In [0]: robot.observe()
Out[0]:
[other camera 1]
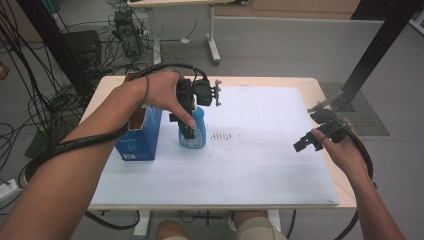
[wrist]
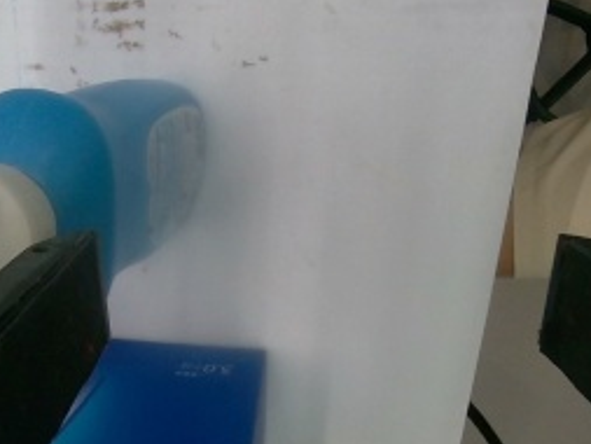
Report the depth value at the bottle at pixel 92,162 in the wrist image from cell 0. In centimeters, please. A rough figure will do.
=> 15 cm
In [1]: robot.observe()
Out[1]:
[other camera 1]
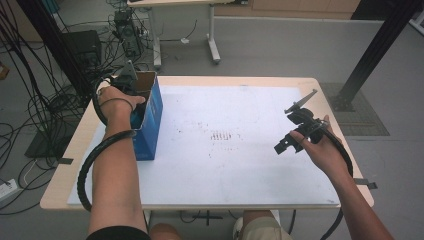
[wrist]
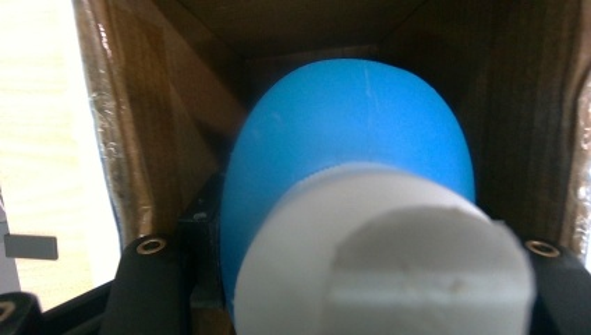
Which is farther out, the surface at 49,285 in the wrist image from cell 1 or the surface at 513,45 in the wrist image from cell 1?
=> the surface at 49,285 in the wrist image from cell 1
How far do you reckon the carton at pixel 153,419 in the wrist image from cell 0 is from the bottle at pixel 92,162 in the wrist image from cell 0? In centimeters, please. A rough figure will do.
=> 17 cm
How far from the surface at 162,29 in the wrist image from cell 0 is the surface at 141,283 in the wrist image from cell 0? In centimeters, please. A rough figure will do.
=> 16 cm
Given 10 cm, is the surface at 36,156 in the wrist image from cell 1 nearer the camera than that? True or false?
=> false
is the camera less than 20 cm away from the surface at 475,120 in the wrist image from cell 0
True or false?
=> false
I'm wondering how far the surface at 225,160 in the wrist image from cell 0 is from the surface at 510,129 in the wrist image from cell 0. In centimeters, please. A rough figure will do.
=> 17 cm
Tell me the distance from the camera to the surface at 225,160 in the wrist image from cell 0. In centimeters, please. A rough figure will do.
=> 31 cm
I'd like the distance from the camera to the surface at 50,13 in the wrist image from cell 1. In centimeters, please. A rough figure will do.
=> 22 cm
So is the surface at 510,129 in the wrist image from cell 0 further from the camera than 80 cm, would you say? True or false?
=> false
